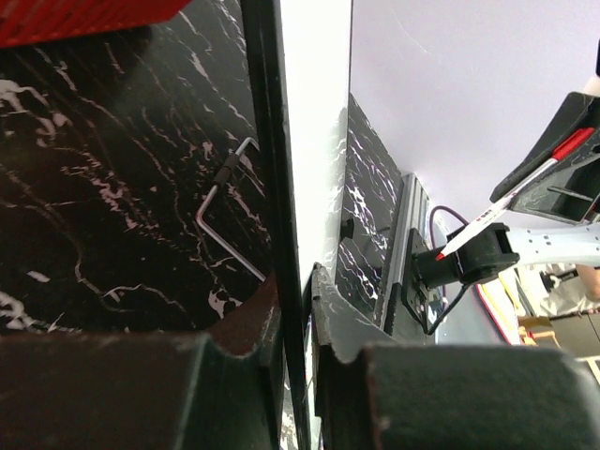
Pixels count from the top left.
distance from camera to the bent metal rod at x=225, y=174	34.9 centimetres
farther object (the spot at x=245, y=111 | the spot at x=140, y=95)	The spot at x=245, y=111
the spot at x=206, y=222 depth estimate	30.9 centimetres
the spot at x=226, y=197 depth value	33.9 centimetres
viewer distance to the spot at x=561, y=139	30.6 centimetres
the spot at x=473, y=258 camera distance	53.6 centimetres
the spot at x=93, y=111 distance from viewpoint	26.3 centimetres
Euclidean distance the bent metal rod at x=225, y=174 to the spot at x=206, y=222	6.1 centimetres
